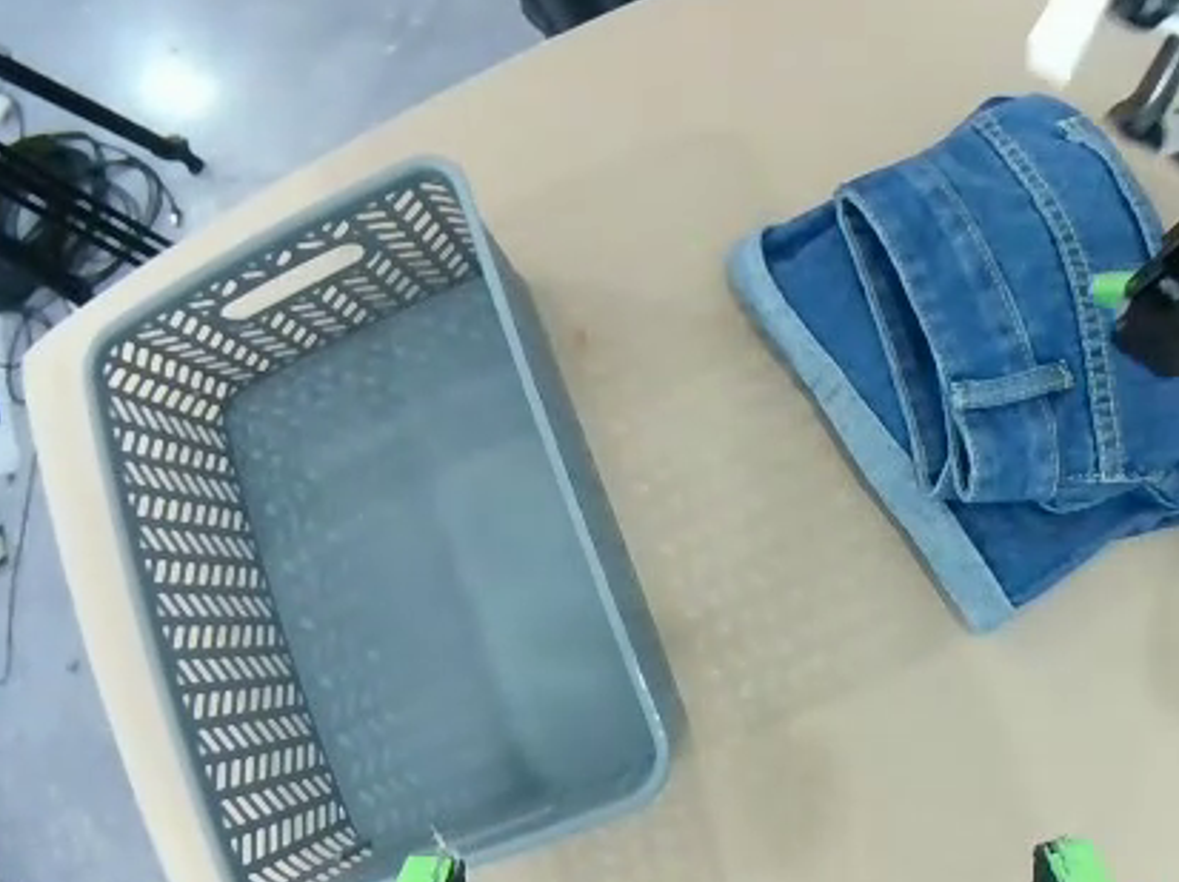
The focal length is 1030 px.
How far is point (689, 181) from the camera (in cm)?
55.3
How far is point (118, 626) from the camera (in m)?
0.567
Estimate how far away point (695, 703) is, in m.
0.531
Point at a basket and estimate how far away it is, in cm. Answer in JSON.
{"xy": [389, 592], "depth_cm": 54.9}
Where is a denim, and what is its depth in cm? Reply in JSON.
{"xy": [920, 301], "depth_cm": 46.2}
